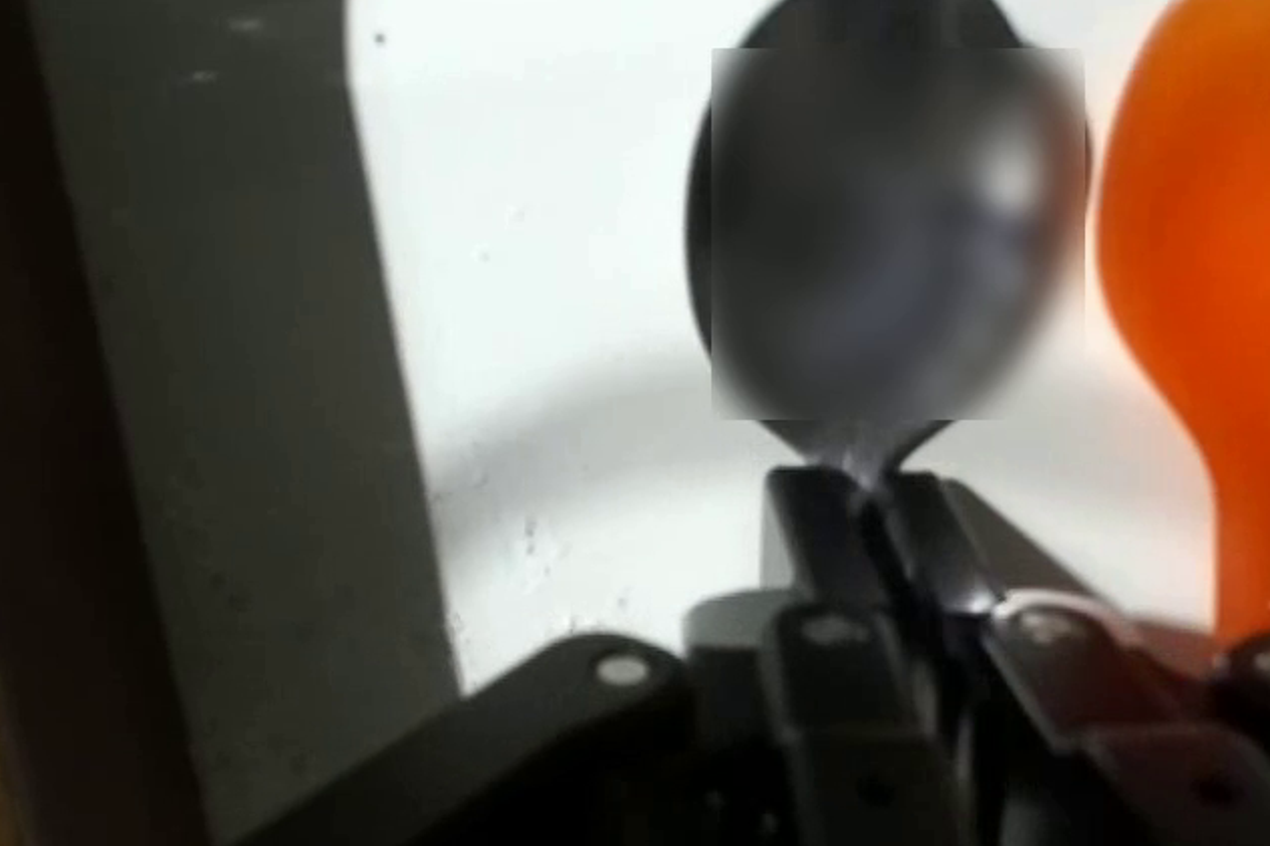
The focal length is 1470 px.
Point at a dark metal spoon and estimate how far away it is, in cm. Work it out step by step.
Pixel: (887, 185)
Edges: (726, 53), (1012, 359)
Span in the image = √((1012 − 726)² + (359 − 53)²) = 419 px
Actual span ≈ 4.5 cm
Depth = focal length × actual span ÷ span in the image = 1470 × 4.5 ÷ 419 = 15.8 cm
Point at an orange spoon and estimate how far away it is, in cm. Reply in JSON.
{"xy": [1254, 155], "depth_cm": 16.5}
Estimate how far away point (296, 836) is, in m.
0.099
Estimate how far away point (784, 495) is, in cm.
16.1
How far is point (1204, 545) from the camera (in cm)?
17.9
